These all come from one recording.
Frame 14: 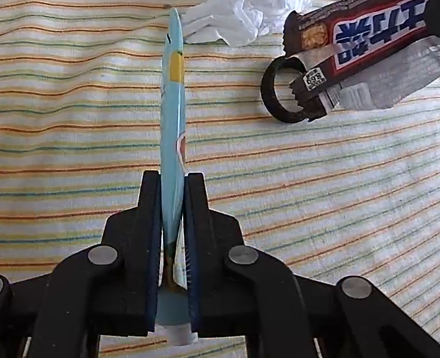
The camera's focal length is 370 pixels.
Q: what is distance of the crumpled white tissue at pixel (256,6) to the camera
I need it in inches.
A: 7.0
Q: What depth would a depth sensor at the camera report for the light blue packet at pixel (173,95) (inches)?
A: 4.4
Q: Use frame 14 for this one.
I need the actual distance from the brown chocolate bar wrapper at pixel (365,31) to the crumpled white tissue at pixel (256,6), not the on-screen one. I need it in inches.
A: 2.5
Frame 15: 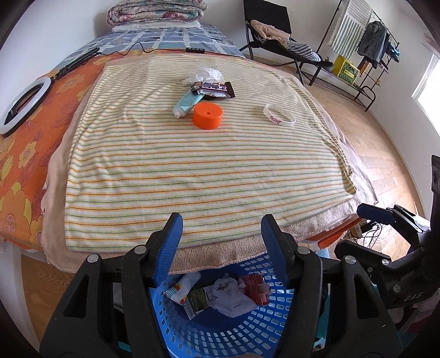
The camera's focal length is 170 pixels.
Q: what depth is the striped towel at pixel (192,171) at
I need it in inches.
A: 8.5
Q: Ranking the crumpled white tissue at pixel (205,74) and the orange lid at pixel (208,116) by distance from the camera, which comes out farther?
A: crumpled white tissue
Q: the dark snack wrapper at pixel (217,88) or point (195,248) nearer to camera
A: point (195,248)
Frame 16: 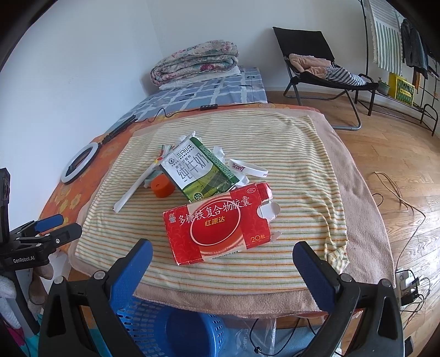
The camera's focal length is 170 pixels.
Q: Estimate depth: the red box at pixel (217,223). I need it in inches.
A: 8.7
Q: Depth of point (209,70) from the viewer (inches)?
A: 43.2
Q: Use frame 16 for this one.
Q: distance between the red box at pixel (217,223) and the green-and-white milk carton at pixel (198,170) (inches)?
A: 3.5
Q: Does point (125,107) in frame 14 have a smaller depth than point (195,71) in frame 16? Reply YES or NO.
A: YES
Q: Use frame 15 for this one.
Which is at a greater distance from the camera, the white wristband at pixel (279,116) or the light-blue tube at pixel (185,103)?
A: white wristband
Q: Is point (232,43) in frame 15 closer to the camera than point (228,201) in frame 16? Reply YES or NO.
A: NO
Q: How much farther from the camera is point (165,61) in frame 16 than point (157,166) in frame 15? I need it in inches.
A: 31.6
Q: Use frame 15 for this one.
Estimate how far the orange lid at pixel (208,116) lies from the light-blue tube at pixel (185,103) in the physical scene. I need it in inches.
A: 2.1
